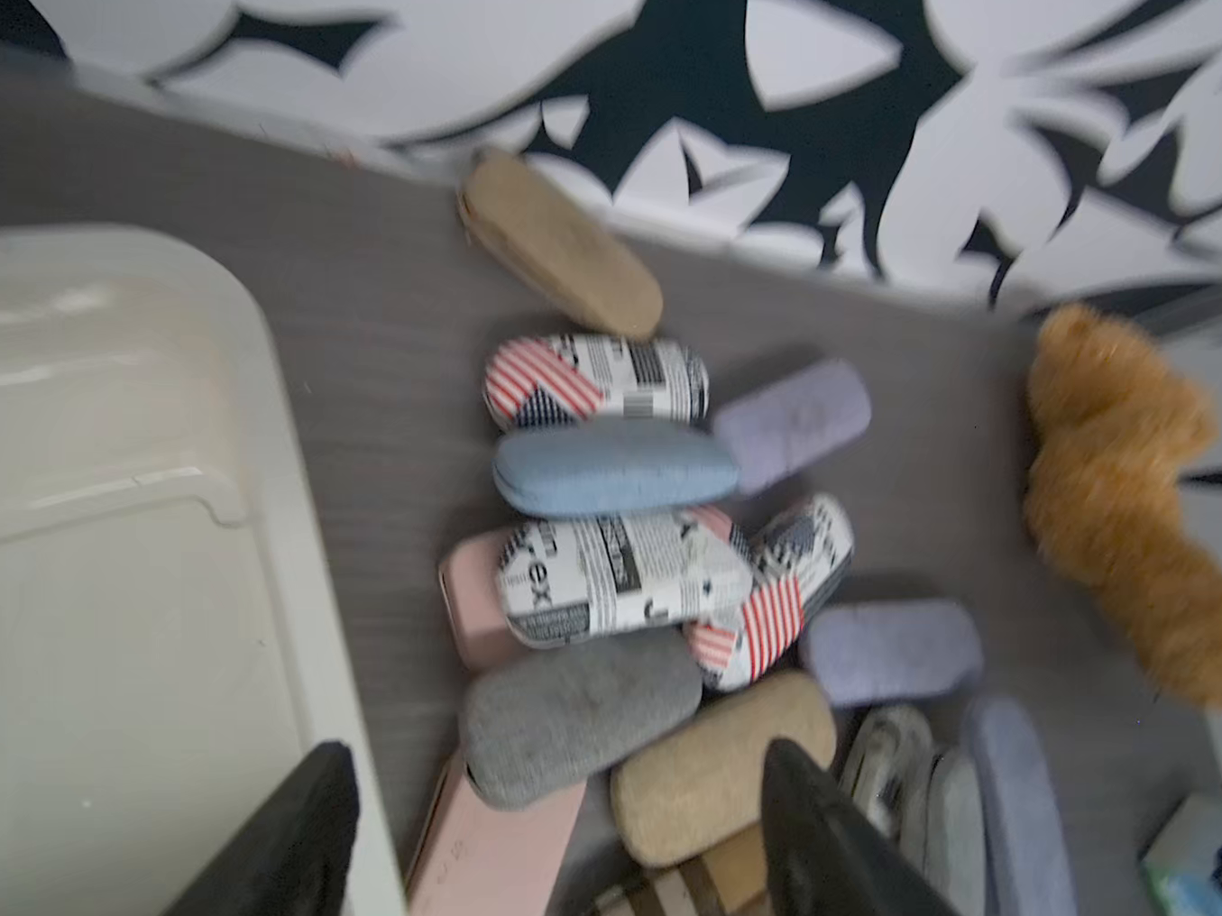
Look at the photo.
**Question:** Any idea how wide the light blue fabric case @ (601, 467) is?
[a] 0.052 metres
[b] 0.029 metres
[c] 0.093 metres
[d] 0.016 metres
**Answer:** [a] 0.052 metres

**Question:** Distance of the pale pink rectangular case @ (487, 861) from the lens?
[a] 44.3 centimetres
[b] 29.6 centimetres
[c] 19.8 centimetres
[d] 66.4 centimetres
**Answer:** [b] 29.6 centimetres

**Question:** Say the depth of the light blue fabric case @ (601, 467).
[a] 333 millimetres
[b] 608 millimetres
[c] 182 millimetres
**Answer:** [a] 333 millimetres

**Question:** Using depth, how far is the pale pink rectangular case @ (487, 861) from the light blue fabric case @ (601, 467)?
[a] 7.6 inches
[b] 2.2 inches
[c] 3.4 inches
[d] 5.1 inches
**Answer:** [a] 7.6 inches

